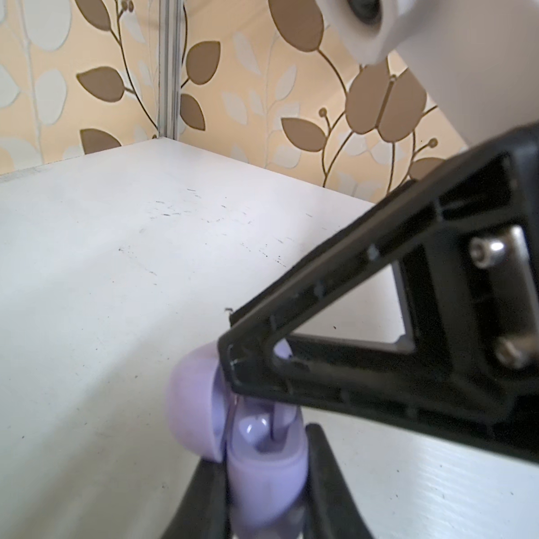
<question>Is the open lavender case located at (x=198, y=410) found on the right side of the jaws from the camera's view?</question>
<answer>No.</answer>
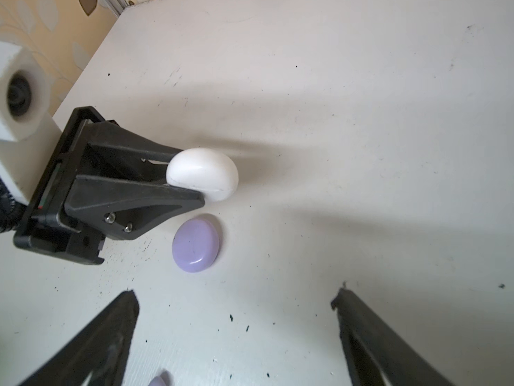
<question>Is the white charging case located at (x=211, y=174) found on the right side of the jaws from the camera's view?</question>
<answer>No.</answer>
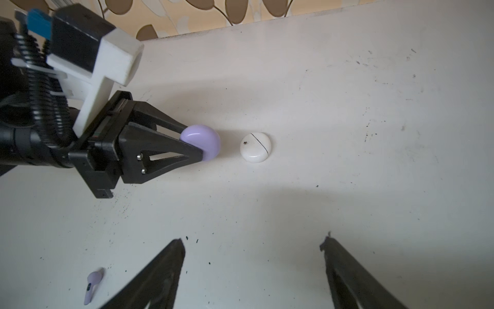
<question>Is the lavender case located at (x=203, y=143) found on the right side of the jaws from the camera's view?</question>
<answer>No.</answer>
